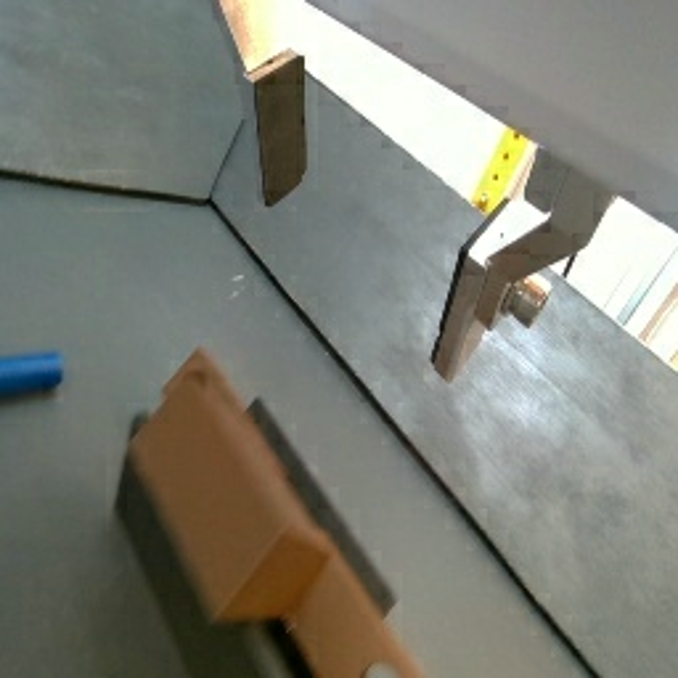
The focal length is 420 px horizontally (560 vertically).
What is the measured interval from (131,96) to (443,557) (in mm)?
448

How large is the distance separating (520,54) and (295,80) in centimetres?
9.5

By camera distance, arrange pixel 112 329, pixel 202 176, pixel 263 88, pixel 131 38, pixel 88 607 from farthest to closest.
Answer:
pixel 202 176 > pixel 131 38 > pixel 112 329 > pixel 88 607 > pixel 263 88

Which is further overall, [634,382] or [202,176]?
[202,176]

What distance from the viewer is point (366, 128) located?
51.5cm

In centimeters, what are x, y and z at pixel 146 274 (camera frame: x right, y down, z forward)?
(-16.0, -4.4, 35.9)

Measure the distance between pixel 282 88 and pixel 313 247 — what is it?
0.322 meters

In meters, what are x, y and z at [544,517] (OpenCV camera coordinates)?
(0.170, 0.106, 0.329)

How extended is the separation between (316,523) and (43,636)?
125 mm

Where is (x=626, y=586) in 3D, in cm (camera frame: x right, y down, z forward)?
(21.8, 13.6, 30.4)

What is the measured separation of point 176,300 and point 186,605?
22.2cm

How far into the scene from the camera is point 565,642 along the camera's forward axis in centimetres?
30.5

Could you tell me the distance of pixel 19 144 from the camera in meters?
0.356

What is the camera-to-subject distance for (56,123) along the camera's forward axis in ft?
1.240

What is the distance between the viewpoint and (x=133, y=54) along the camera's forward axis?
0.436 m

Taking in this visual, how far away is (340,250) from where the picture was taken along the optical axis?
453 mm

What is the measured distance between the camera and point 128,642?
17.7 cm

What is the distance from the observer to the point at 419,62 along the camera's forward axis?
0.074 metres

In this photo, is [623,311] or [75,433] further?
[623,311]

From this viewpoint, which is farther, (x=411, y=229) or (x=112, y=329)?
(x=411, y=229)

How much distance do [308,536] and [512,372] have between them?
0.282 metres

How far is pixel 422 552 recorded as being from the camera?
11.64 inches

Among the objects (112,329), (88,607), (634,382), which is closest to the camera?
(88,607)
